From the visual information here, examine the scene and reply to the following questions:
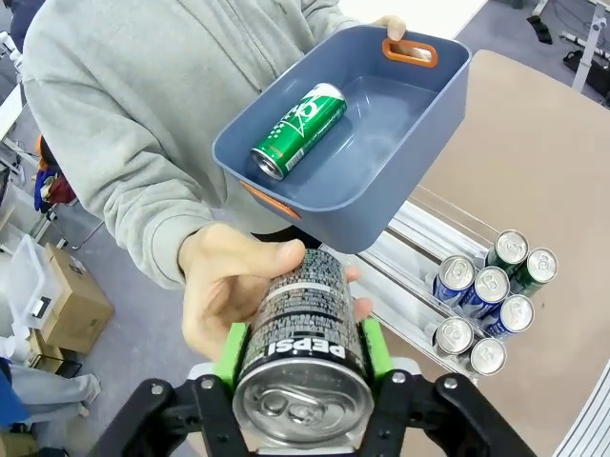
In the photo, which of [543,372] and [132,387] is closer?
[543,372]

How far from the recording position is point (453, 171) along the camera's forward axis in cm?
64.5

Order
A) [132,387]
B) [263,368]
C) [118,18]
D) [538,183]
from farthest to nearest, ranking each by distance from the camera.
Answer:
[132,387] > [538,183] > [118,18] > [263,368]

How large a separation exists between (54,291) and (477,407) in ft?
6.59

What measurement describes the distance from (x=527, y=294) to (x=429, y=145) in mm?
323

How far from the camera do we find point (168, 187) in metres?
0.38

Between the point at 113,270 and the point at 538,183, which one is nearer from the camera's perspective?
the point at 538,183

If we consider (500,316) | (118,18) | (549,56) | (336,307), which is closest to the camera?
(336,307)

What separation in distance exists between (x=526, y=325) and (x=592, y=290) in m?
0.26

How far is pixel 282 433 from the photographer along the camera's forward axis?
0.362 feet

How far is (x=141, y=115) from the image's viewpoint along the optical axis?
40.1 centimetres

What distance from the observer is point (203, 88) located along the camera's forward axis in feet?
1.42

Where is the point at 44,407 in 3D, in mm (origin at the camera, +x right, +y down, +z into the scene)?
(-1361, 921, 1224)

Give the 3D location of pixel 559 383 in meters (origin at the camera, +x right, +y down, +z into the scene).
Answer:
(0.436, 0.263, 0.432)

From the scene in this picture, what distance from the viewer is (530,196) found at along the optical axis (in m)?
0.58

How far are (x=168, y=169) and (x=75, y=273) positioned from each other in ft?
6.16

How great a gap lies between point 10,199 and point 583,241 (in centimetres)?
301.1

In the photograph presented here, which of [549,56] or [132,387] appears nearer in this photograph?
[132,387]

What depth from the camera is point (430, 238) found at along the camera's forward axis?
60.3cm

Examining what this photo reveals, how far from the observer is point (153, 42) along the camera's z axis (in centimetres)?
36.1

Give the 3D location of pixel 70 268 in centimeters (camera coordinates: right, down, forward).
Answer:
(-146.4, 23.7, 176.4)

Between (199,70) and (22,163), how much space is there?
438.1 cm

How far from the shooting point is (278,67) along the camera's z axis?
19.24 inches
